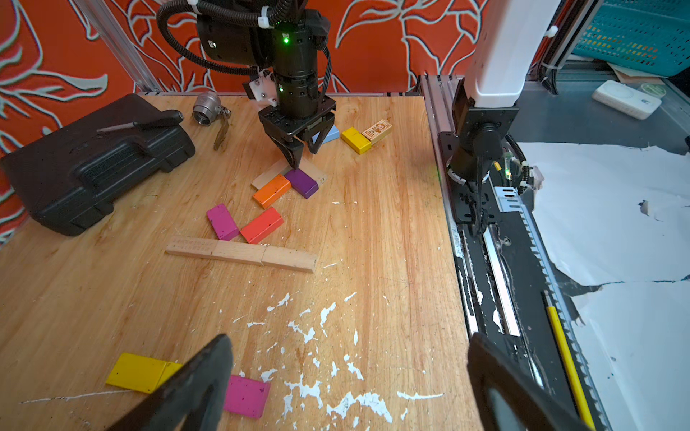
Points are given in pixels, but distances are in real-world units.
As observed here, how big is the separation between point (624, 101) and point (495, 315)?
22.06 inches

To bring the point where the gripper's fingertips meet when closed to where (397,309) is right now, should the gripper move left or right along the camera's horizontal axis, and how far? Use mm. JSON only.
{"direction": "right", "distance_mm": 63}

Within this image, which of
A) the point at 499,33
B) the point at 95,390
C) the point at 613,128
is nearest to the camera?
the point at 499,33

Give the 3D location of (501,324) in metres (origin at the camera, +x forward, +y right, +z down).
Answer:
(0.305, 0.191, 0.138)

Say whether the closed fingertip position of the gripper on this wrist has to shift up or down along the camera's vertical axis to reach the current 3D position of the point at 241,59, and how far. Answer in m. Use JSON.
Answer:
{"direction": "up", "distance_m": 0.217}

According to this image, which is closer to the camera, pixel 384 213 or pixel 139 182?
pixel 384 213

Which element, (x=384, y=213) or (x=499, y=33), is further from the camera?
(x=384, y=213)

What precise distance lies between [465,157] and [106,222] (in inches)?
23.62

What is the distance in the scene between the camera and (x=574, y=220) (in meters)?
0.380

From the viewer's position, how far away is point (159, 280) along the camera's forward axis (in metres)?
0.348

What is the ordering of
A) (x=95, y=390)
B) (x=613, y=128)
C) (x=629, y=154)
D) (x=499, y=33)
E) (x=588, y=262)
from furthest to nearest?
1. (x=613, y=128)
2. (x=629, y=154)
3. (x=588, y=262)
4. (x=95, y=390)
5. (x=499, y=33)

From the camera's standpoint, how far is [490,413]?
0.081m

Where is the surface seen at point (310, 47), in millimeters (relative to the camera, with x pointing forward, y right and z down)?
(288, -46, -179)

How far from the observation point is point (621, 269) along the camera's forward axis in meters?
0.335

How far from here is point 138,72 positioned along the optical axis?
0.635m

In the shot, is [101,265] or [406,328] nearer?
[406,328]

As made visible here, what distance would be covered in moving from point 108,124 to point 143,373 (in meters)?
0.413

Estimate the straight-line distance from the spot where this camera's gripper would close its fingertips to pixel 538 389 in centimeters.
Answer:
6.0

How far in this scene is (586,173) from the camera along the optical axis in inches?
16.95

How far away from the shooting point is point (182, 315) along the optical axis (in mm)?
321

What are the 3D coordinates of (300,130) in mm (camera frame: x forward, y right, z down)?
(344, -69, -103)

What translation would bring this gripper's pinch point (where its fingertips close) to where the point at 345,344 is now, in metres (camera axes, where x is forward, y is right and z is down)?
(0.202, -0.005, 0.107)

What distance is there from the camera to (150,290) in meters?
0.341

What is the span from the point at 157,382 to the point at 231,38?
1.223 ft

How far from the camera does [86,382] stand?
0.933ft

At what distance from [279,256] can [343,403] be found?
0.608 ft

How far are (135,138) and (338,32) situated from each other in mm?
460
